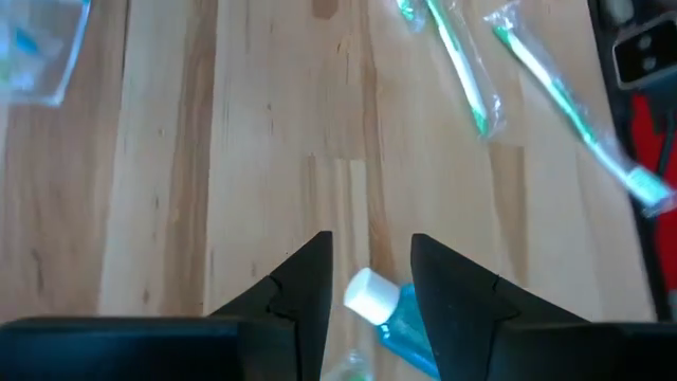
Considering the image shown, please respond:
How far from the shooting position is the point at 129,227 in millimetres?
165

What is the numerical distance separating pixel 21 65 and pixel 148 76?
54 mm

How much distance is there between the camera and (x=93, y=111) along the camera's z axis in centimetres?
17.0

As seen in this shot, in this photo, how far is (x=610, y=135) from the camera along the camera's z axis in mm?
279

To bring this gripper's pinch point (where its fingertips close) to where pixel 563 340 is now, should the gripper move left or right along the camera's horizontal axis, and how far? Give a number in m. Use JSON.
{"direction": "right", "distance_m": 0.019}

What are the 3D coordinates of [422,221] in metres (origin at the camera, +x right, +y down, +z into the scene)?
(0.051, 0.018, 0.214)

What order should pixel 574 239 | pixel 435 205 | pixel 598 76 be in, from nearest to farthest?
pixel 435 205, pixel 574 239, pixel 598 76

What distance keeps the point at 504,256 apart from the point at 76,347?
9.30 inches

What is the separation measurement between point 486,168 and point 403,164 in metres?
0.064

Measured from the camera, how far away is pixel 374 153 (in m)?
0.214

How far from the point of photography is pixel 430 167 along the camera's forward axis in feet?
0.734

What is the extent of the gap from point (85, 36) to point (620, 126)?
379 mm

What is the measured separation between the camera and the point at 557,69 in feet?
0.914

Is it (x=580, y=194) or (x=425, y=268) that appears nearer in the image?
(x=425, y=268)

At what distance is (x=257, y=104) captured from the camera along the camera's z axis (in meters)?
0.197

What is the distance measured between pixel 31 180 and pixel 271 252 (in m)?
0.115

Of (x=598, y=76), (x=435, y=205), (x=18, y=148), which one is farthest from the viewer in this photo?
(x=598, y=76)

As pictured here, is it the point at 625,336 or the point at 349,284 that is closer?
the point at 625,336

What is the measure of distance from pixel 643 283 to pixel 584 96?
0.154 meters

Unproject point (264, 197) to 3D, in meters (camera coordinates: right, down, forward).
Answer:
(-0.042, 0.002, 0.188)

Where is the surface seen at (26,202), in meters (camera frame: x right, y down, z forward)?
(-0.143, 0.004, 0.154)

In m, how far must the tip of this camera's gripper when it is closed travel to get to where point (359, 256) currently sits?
0.089

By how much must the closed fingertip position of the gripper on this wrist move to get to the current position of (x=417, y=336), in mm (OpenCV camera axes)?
(29, 54, 67)

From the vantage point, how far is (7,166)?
6.11 inches

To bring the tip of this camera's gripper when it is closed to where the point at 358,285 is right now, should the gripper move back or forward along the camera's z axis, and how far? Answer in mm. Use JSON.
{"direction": "forward", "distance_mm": 72}

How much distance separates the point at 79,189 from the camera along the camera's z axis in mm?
162

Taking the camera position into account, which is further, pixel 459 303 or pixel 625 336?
pixel 459 303
